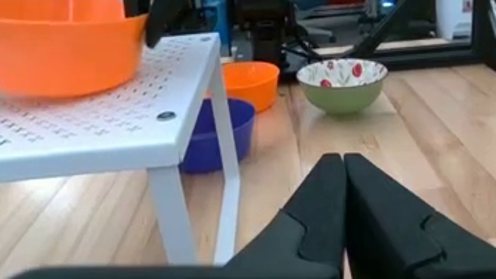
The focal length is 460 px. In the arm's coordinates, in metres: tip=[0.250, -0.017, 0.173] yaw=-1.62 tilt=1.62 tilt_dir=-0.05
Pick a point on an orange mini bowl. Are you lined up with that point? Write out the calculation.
Orange mini bowl: at (49, 43)
Where the gripper would land if lowered straight down: below the picture
Error right in the picture ≈ -0.151 m
Error up in the picture ≈ 0.152 m
Picture right, in the arm's axes = (cos(yaw), sin(yaw)) = (cos(-1.62), sin(-1.62)) = (-0.049, -0.999)
Picture up, in the arm's axes = (-sin(yaw), cos(yaw)) = (0.999, -0.049)
Move = error right × picture right + error up × picture up = -0.151 × (-0.049, -0.999) + 0.152 × (0.999, -0.049) = (0.159, 0.143) m
Target = tip + move = (0.250, -0.017) + (0.159, 0.143) = (0.409, 0.126) m
Length of the move = √(0.159² + 0.143²) = 0.214 m
Lined up (within 0.02 m)? 0.214 ≥ 0.02, so no
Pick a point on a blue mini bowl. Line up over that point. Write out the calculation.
Blue mini bowl: at (203, 151)
Where the gripper would land if lowered straight down: below the picture
Error right in the picture ≈ -0.127 m
Error up in the picture ≈ 0.354 m
Picture right, in the arm's axes = (cos(yaw), sin(yaw)) = (cos(-1.62), sin(-1.62)) = (-0.049, -0.999)
Picture up, in the arm's axes = (-sin(yaw), cos(yaw)) = (0.999, -0.049)
Move = error right × picture right + error up × picture up = -0.127 × (-0.049, -0.999) + 0.354 × (0.999, -0.049) = (0.360, 0.110) m
Target = tip + move = (0.250, -0.017) + (0.360, 0.110) = (0.610, 0.093) m
Length of the move = √(0.360² + 0.110²) = 0.376 m
Lined up before moving (within 0.02 m)? 0.376 ≥ 0.02, so no
